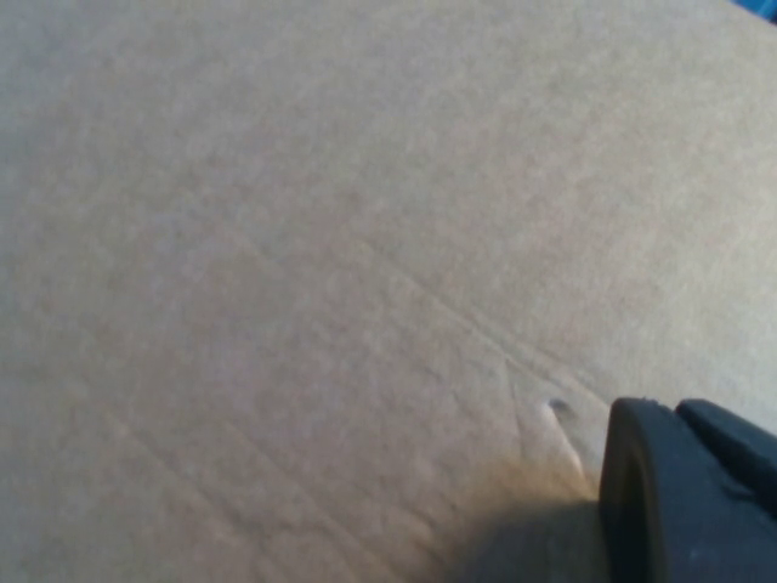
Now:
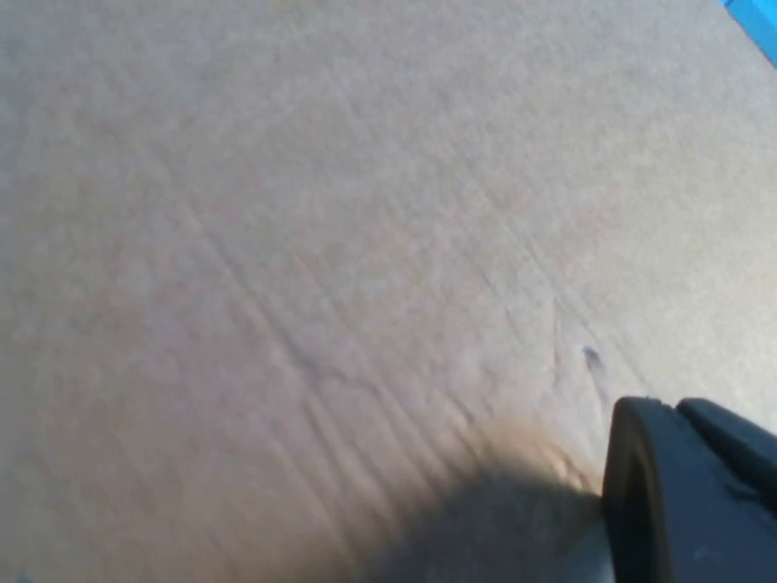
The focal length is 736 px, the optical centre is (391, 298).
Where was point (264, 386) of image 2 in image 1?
[211, 567]
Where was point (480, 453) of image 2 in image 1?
[448, 559]
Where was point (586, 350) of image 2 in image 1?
[553, 403]
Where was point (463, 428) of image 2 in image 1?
[426, 537]
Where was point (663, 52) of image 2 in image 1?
[589, 47]
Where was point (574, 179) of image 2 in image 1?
[508, 225]
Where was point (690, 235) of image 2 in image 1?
[654, 231]
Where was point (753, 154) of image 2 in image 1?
[717, 111]
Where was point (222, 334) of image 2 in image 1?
[163, 528]
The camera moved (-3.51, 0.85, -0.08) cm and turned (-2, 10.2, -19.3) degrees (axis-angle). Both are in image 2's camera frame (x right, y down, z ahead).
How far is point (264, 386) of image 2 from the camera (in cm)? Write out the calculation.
Match in image 1: (211, 567)
Lens distortion: small
Without the rotation = (211, 567) rotated by (2, -10.2, 19.3) degrees = (-13, 456)
Parallax in x = -13 - 264 = -277 px
Pixels from centre = -13 - 391 = -404 px
Depth = (focal length · move right - pixels from centre · move ahead) / parallax = (736 · (-3.51) - (-404) · (-0.08)) / (-277) = (-2583.36 - 32.32) / (-277) = -2615.68 / (-277) = 9.4 cm
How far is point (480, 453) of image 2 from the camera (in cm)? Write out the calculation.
Match in image 1: (448, 559)
Lens distortion: small
Without the rotation = (448, 559) rotated by (2, -10.2, 19.3) degrees = (234, 516)
Parallax in x = 234 - 480 = -246 px
Pixels from centre = 234 - 391 = -157 px
Depth = (focal length · move right - pixels from centre · move ahead) / parallax = (736 · (-3.51) - (-157) · (-0.08)) / (-246) = (-2583.36 - 12.56) / (-246) = -2595.92 / (-246) = 10.6 cm
